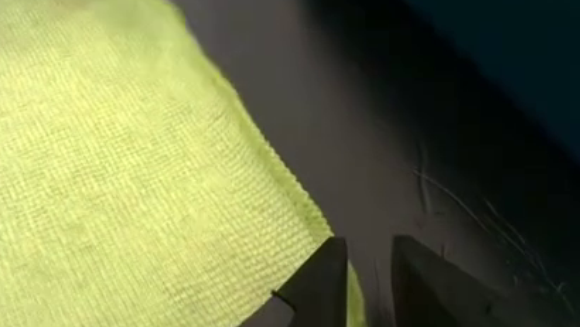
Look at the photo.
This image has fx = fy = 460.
1. At what distance from the camera does the spot at x=272, y=71 appear?
The range from the camera to the spot at x=272, y=71 is 6.9 inches.
2. Can you measure the spot at x=579, y=58 to the spot at x=224, y=320?
The spot at x=579, y=58 and the spot at x=224, y=320 are 4.6 inches apart.
3. How far into the scene is the spot at x=385, y=112, counting from the camera?
The depth of the spot at x=385, y=112 is 6.3 inches.
